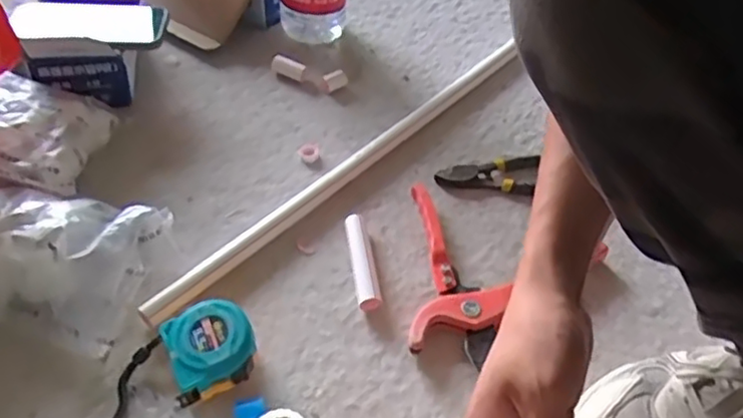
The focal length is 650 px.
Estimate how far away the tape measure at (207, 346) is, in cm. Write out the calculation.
Edge pixels: (199, 301), (226, 391)
Real span: about 7.2 cm
Span in pixels = sqrt((226 - 199)^2 + (391 - 301)^2) = 94 px
Distance = focal length * real span / span in pixels = 650 * 7.2 / 94 = 49.8 cm
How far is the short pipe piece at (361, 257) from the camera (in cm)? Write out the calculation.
Edge pixels: (354, 214), (371, 311)
Real span: about 8.8 cm
Span in pixels = sqrt((371 - 354)^2 + (311 - 214)^2) = 98 px
Distance = focal length * real span / span in pixels = 650 * 8.8 / 98 = 58.4 cm
